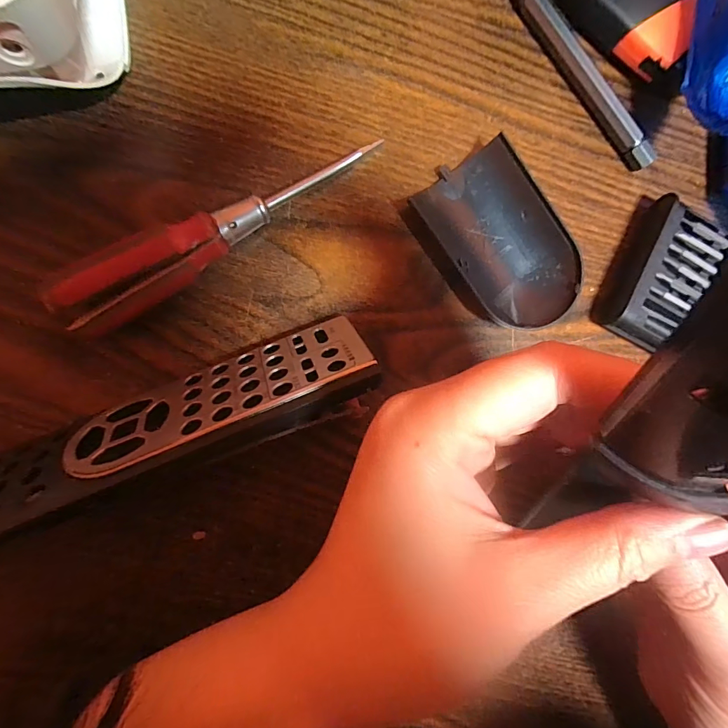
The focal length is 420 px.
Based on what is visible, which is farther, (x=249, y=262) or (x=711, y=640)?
(x=249, y=262)

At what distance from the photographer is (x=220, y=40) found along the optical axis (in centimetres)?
17.4

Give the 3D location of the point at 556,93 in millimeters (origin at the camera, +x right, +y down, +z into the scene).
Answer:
(89, -125, 196)

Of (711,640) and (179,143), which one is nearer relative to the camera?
(711,640)

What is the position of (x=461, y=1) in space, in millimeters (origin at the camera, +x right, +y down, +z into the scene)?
(43, -161, 188)

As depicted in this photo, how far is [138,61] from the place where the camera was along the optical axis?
17.0 centimetres

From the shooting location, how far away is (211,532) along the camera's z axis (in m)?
0.18

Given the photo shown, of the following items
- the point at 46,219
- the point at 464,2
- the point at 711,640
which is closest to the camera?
the point at 711,640

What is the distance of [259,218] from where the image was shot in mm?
167

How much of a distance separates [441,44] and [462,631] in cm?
22.2

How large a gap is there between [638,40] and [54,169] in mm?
249

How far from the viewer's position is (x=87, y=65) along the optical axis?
0.16 metres

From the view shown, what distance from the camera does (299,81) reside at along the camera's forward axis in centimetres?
18.0

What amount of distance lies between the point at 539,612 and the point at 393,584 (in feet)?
0.11

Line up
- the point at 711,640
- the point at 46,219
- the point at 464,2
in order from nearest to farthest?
the point at 711,640 → the point at 46,219 → the point at 464,2

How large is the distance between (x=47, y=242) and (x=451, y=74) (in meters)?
0.18

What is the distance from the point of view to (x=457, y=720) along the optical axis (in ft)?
0.64

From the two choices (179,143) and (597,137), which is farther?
(597,137)

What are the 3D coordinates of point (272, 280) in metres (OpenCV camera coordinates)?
(-0.039, -0.035, 0.180)

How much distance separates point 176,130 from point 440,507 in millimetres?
175

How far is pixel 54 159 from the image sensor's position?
166 millimetres

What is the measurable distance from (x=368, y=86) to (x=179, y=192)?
0.303 feet

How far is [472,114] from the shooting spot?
190 mm
